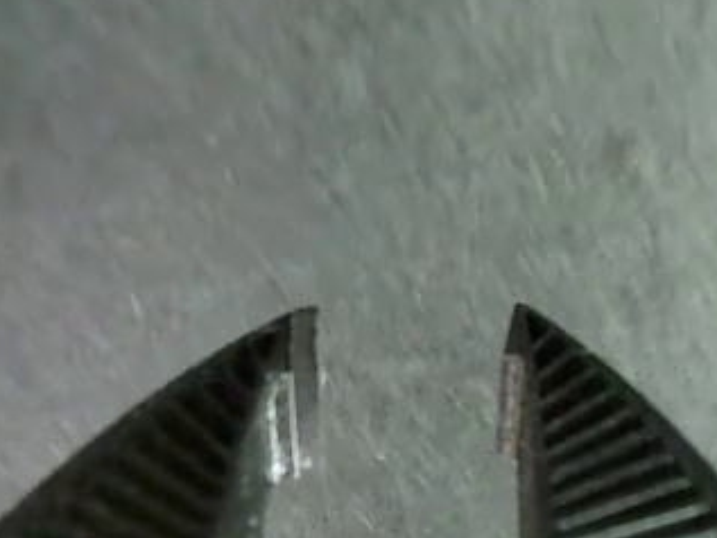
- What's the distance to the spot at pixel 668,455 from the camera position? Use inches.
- 3.9 in
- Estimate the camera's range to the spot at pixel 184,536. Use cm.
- 9.6 cm
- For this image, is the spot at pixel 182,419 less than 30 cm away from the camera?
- yes
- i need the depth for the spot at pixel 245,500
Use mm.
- 107 mm
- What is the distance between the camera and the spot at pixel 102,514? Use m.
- 0.097 m
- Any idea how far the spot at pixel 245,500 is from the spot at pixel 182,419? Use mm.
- 11 mm
